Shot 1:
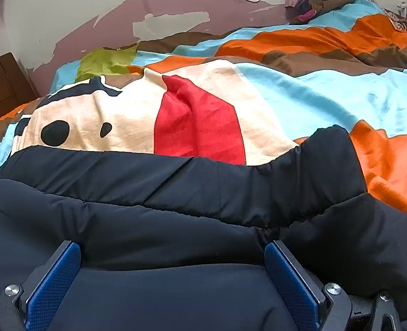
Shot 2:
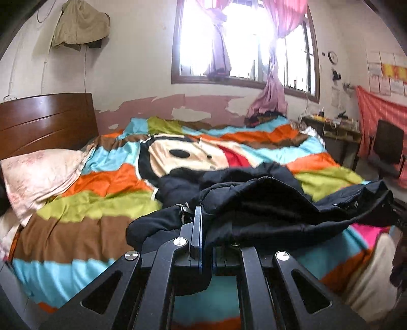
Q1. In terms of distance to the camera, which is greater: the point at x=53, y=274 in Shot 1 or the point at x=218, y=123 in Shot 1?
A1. Probably the point at x=218, y=123 in Shot 1.

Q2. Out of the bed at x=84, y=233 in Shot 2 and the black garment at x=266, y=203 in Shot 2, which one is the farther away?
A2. the bed

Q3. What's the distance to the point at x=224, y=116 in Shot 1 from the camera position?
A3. It's roughly 0.25 meters from the lens.

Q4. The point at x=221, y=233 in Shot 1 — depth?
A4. Around 0.12 meters.

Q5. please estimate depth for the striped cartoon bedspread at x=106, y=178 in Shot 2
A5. The striped cartoon bedspread at x=106, y=178 in Shot 2 sits about 0.59 meters away.

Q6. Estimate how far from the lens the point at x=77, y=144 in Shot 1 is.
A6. Depth: 0.32 meters.

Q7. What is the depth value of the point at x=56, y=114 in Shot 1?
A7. It's about 0.39 meters away.

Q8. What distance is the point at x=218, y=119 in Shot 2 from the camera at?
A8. Roughly 1.48 meters from the viewpoint.

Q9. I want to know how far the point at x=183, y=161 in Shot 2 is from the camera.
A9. 0.75 meters.

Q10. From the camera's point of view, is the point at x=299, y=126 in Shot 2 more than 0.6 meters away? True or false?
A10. true

